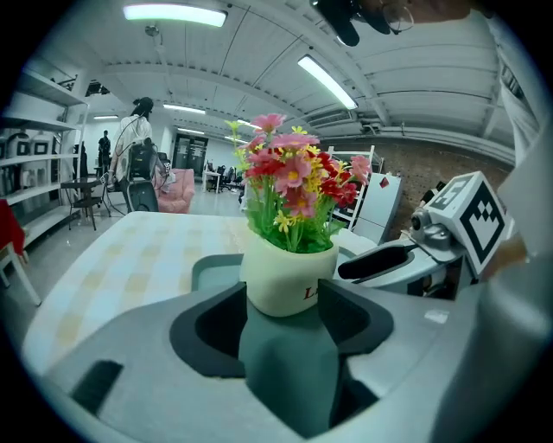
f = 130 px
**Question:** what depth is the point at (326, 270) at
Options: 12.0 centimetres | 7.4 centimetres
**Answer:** 12.0 centimetres

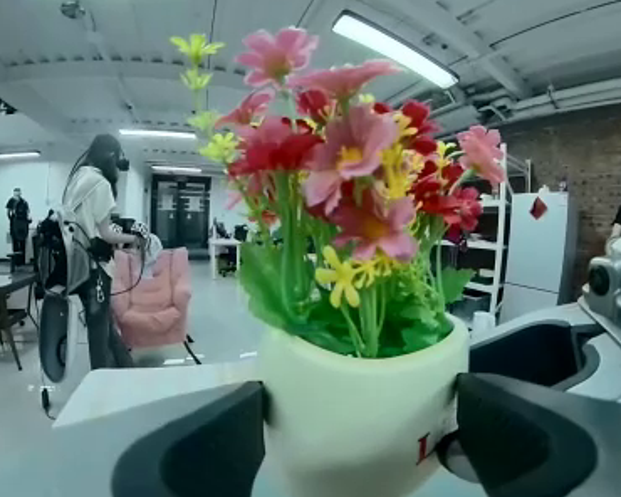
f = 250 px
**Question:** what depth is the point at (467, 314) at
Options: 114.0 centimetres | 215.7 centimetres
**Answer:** 215.7 centimetres

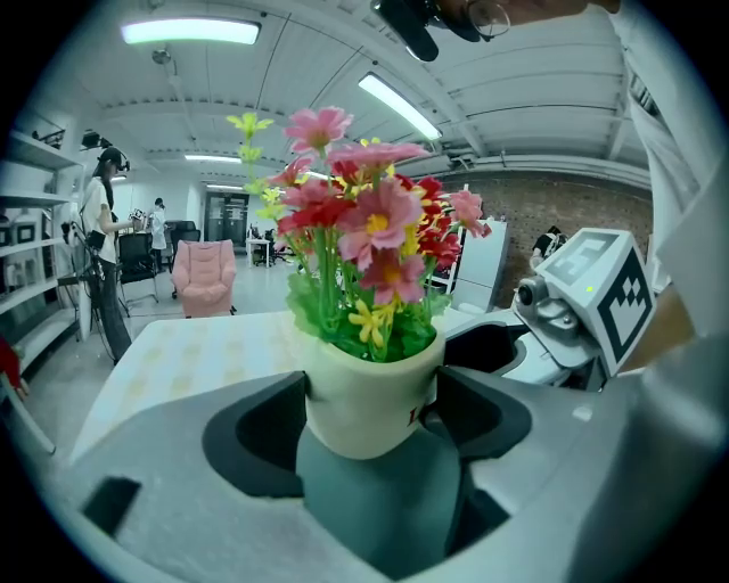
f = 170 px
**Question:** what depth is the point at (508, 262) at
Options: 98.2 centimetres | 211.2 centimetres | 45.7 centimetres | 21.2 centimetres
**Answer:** 211.2 centimetres

